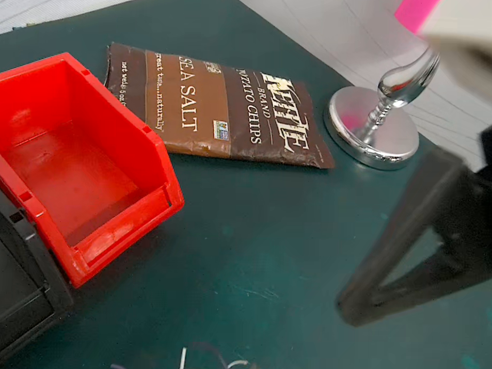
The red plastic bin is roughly 0.120 metres across.
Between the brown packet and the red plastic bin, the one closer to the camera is the red plastic bin.
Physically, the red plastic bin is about 0.179 metres in length.
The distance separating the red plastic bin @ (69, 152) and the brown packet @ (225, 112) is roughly 0.182 metres.
